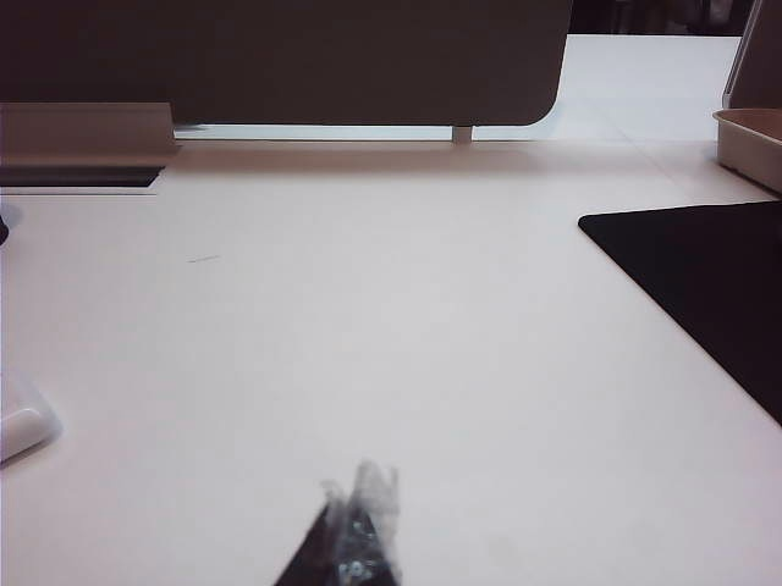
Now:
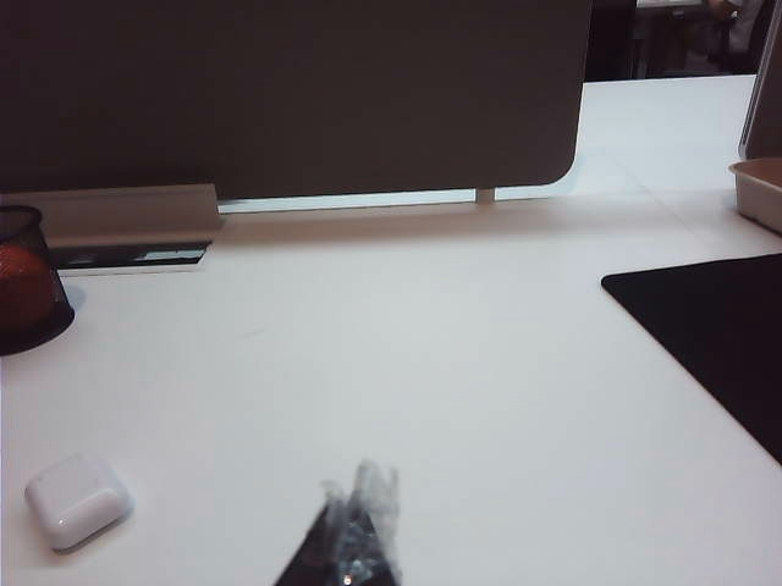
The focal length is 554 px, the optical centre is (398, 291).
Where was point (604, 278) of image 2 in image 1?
[581, 219]
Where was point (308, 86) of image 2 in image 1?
out of view
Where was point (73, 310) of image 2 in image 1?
[8, 228]
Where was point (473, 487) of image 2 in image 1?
[439, 417]
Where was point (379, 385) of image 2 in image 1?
[342, 314]
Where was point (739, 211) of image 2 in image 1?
[720, 162]
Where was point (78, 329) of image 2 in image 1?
[12, 246]
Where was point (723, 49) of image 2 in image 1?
[704, 19]
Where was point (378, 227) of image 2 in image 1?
[347, 161]
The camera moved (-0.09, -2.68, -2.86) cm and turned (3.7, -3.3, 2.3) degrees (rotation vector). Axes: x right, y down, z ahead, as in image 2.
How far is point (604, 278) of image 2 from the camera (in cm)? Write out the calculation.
Same point in image 1: (581, 219)
Lens distortion: small
With the camera's turn undone = (581, 219) rotated by (-3.7, 3.3, -2.3) degrees = (613, 246)
Parallax in y = 246 - 278 = -32 px
Pixels from centre = 246 - 291 = -45 px
Depth = (focal length * move down - pixels from centre * move ahead) / parallax = (554 * (-2.68) - (-45) * (-2.86)) / (-32) = (-1484.72 - 128.7) / (-32) = -1613.42 / (-32) = 50.4 cm
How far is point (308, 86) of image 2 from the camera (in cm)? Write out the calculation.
Same point in image 1: out of view, so can't triangulate
Depth ~ 60.7 cm
